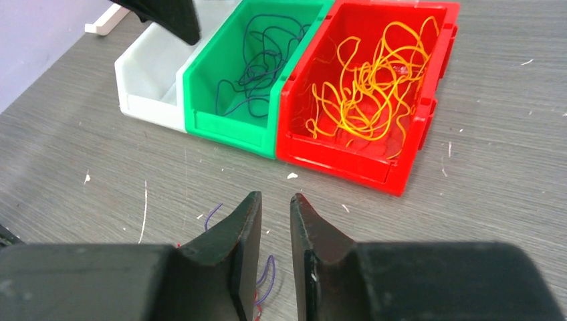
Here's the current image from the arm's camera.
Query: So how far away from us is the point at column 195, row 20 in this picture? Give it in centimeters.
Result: 19.7
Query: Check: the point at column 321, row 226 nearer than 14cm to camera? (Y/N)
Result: Y
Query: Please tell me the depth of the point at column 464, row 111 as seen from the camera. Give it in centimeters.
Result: 29.0
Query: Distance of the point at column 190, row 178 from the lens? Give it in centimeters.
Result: 33.6
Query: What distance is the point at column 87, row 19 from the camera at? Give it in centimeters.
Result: 69.2
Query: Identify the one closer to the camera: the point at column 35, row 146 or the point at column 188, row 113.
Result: point at column 188, row 113
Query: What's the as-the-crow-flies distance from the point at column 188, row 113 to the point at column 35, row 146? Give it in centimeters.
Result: 31.4
